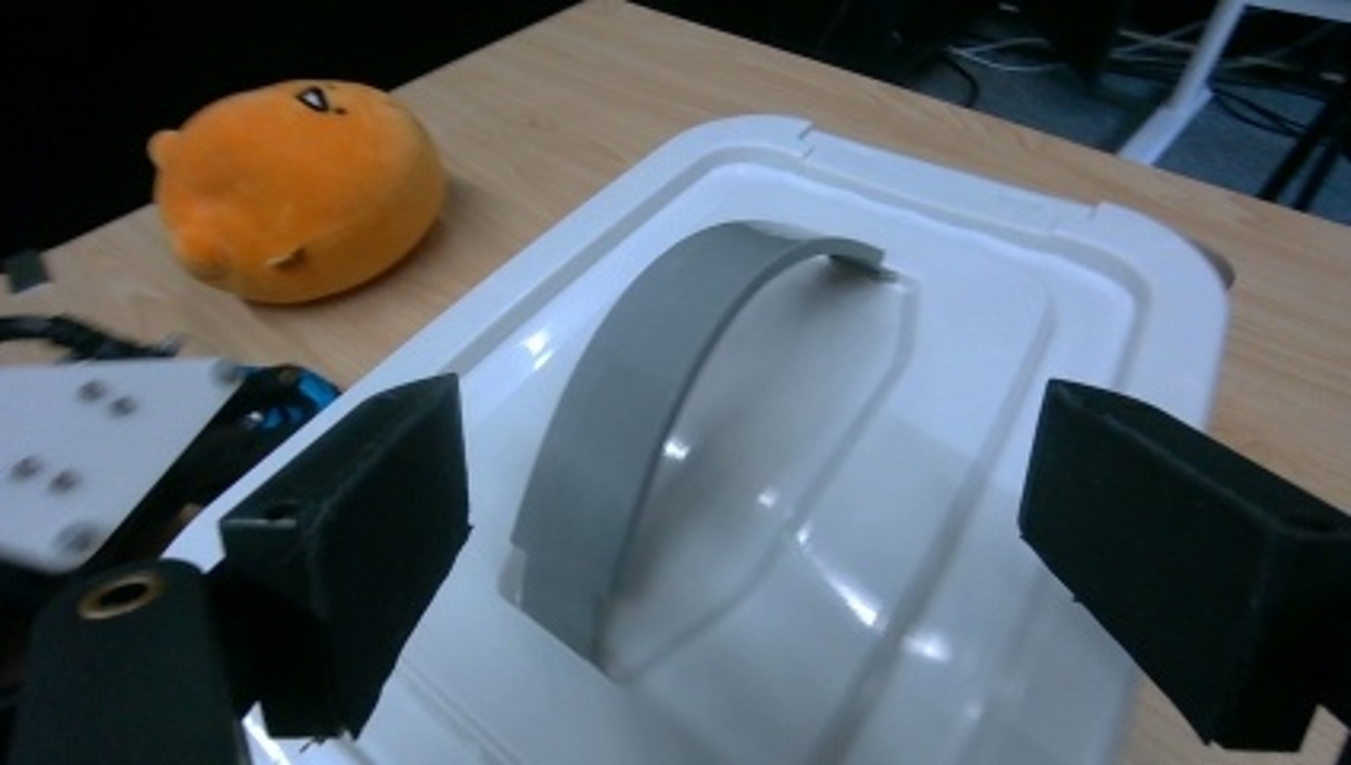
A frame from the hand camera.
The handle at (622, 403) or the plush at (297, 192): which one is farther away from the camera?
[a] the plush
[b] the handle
a
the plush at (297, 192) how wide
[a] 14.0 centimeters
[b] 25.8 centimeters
a
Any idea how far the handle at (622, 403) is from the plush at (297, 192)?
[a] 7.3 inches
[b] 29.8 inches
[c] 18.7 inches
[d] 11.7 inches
d
